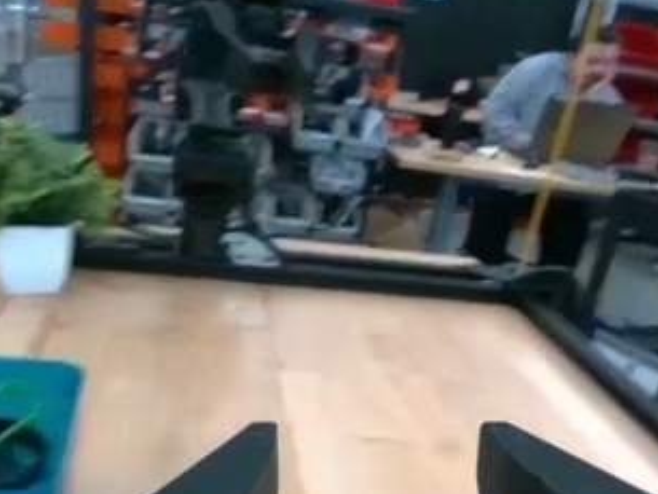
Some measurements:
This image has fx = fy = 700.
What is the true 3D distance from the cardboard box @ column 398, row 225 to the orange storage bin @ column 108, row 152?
around 131.3 centimetres
